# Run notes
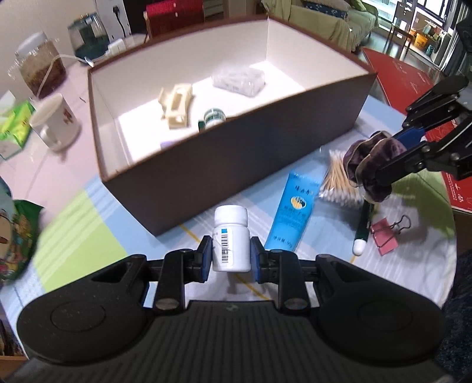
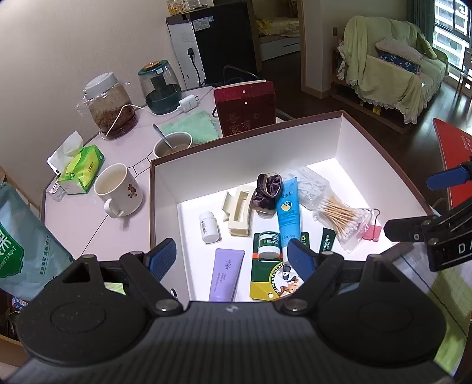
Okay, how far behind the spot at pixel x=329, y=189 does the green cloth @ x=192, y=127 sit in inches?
approximately 7.1 inches
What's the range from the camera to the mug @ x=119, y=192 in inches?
approximately 14.7 inches
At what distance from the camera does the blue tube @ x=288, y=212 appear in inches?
approximately 13.0 inches
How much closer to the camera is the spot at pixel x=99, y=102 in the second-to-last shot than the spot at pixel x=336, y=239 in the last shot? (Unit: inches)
2.7 inches
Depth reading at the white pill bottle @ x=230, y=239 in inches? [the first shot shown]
approximately 5.6 inches
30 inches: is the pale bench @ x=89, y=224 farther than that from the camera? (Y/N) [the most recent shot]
N
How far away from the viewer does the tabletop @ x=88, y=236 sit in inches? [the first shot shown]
approximately 9.4 inches
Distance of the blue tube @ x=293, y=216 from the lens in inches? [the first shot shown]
approximately 9.0 inches
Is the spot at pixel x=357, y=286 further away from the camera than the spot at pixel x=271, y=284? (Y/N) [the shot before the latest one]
N
